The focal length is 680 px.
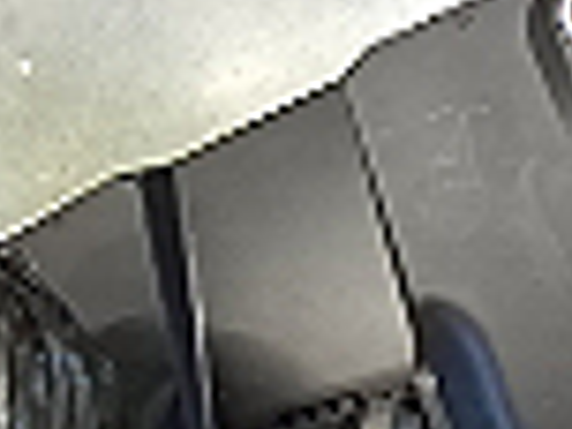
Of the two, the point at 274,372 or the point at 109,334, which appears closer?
the point at 274,372

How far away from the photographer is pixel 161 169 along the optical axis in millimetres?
603

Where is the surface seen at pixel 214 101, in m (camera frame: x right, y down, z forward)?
(-0.087, -0.139, 0.864)

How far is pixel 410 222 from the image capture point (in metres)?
0.433

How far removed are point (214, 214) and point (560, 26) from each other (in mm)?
298

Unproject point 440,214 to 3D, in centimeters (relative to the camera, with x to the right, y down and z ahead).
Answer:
(9.8, 0.0, 42.5)

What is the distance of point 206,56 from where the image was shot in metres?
0.876

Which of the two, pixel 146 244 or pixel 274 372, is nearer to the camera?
pixel 274 372

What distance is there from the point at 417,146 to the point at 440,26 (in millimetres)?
85

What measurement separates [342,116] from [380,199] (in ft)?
0.339

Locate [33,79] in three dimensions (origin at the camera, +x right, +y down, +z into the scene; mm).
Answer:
(-356, -191, 1012)

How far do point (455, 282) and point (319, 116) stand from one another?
0.198 m

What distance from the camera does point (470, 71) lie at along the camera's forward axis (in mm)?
438

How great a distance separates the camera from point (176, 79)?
0.893m

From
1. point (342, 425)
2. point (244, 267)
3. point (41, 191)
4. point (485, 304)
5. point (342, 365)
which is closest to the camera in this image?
point (342, 425)

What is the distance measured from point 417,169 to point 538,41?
108 mm

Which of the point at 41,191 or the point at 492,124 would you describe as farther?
the point at 41,191

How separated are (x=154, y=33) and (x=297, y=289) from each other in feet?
1.759

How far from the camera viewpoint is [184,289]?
54.8 cm

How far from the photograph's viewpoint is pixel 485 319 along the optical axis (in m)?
0.391

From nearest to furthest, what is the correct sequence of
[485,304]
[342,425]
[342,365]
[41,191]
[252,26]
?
[342,425] → [485,304] → [342,365] → [252,26] → [41,191]

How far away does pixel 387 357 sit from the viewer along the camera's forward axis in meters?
0.447

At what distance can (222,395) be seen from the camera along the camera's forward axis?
1.673 ft
